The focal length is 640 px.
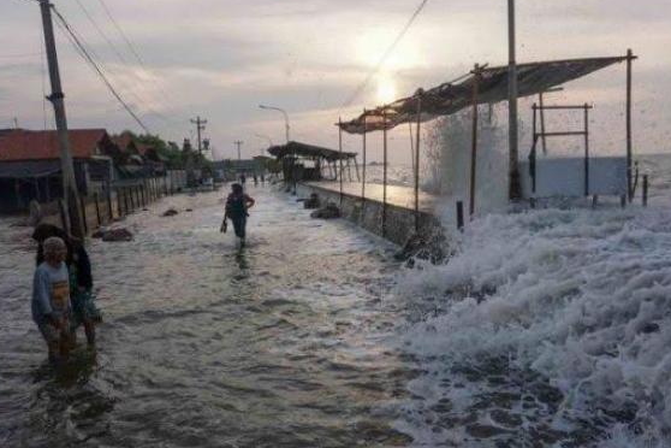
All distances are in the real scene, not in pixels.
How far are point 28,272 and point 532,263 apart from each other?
40.2 ft

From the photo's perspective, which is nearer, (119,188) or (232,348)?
(232,348)

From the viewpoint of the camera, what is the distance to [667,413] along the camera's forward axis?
4935 millimetres

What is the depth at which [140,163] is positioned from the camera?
176 ft

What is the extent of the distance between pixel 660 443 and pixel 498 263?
17.2 ft

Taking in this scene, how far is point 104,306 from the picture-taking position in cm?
1092

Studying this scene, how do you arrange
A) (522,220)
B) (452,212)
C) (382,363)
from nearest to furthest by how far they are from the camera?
(382,363) < (522,220) < (452,212)

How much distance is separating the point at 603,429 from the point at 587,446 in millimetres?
339

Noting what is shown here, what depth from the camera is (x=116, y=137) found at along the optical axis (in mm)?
54330

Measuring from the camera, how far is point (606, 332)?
6.33 metres

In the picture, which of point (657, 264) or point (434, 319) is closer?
point (657, 264)

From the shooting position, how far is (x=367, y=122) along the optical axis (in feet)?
75.6

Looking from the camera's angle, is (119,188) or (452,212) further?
(119,188)

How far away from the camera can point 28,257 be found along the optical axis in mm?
18400

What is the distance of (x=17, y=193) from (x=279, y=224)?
20.4 m

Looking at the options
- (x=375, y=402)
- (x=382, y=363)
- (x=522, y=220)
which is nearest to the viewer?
(x=375, y=402)

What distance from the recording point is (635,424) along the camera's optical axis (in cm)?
507

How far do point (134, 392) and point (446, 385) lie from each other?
10.4ft

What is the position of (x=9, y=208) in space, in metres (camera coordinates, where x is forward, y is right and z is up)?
(37.49, -19.18, 0.88)

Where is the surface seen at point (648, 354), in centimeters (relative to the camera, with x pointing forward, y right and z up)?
(572, 279, -116)

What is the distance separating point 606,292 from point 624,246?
1935mm

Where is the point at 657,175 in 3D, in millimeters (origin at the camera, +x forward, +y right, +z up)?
(50847, 25475, 3856)

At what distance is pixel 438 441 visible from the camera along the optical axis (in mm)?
5100
